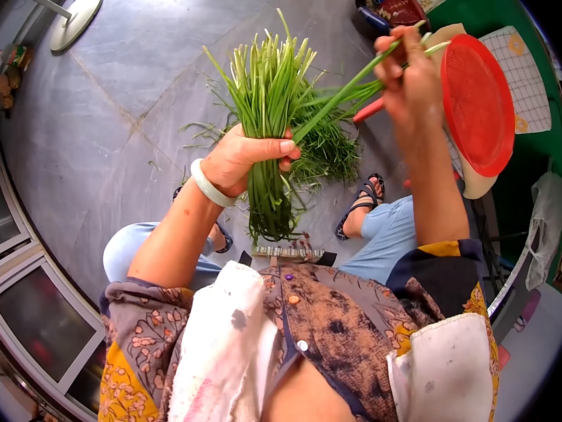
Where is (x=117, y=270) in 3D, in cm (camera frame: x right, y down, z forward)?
(-24.0, 9.2, 24.5)

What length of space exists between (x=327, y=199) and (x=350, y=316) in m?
0.568

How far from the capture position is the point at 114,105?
56.1cm

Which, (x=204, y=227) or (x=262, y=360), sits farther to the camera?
(x=204, y=227)

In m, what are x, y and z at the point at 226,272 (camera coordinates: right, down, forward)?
(-0.051, 0.059, 0.197)

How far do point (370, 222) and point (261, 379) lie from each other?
1.504ft

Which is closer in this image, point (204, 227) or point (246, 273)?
point (246, 273)

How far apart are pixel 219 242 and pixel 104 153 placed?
585 mm

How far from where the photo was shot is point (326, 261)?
439 millimetres

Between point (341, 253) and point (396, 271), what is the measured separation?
0.511 m

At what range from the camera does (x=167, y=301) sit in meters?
0.223

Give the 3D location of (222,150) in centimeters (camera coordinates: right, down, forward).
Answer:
(-6.6, -7.0, 23.7)

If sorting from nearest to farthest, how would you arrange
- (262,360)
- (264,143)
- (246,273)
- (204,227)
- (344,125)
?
(262,360) < (246,273) < (264,143) < (204,227) < (344,125)

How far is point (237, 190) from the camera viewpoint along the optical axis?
0.273m

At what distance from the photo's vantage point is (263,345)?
16.4 centimetres

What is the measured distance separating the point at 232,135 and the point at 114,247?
9.71 inches

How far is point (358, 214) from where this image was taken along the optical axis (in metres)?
0.673

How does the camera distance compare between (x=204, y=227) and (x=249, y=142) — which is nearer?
(x=249, y=142)

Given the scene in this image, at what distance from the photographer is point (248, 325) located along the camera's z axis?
0.162 meters

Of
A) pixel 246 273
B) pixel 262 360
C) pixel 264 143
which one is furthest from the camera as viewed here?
pixel 264 143

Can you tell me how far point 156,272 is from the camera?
224 mm

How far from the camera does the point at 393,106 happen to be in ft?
0.653

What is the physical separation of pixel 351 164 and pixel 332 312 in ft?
1.987
